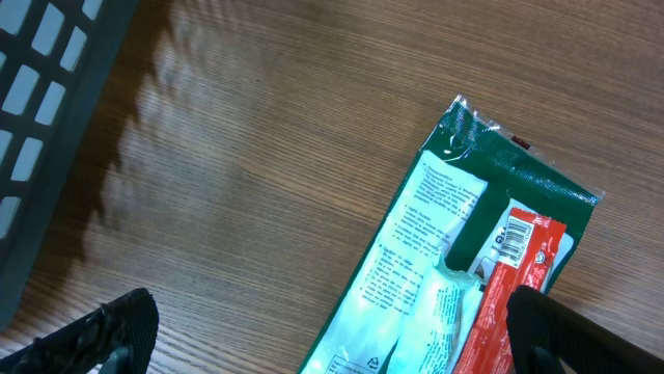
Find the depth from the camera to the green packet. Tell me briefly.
Roughly 0.245 m from the viewpoint.
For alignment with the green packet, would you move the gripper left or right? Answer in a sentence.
It's right for the green packet.
